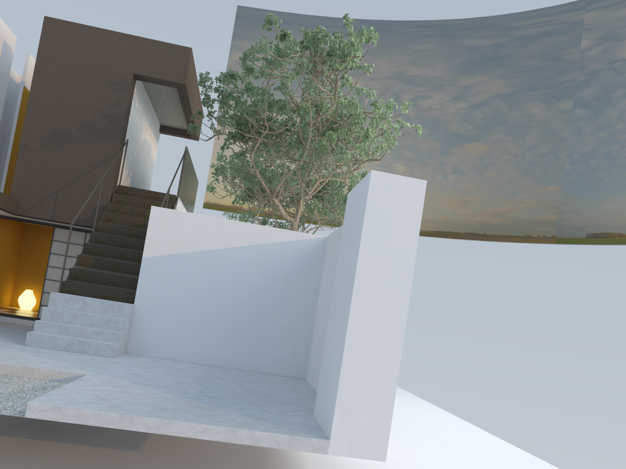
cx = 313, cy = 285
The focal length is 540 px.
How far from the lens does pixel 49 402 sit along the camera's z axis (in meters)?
4.16

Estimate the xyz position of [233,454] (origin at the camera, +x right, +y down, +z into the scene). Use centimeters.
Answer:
(-92, 196, 628)

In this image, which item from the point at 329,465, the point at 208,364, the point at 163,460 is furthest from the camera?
the point at 208,364

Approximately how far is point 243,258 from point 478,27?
1783 cm

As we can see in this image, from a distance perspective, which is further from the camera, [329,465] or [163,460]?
[329,465]

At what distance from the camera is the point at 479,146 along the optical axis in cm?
2060

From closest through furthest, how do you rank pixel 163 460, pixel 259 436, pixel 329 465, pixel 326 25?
pixel 259 436, pixel 163 460, pixel 329 465, pixel 326 25

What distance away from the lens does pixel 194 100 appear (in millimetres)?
12019

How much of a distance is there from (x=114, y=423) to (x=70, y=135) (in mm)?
7698

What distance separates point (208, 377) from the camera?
6.83 meters

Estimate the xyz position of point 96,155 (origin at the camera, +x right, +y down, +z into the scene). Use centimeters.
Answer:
(-406, -244, 1013)

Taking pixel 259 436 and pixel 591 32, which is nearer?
pixel 259 436

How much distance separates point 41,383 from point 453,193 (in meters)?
18.0

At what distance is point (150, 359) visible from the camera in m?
7.75

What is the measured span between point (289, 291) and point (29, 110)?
20.1ft

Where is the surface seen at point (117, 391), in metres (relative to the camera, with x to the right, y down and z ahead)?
(-1.82, 0.98, 5.01)

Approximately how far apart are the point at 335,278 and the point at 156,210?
157 inches

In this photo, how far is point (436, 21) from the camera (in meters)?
21.9

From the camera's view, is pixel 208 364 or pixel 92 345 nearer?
pixel 92 345

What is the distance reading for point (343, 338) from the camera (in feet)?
14.7

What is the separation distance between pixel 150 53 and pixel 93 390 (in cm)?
776

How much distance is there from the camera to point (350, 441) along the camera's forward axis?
4.37m

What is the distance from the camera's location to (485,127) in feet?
67.6
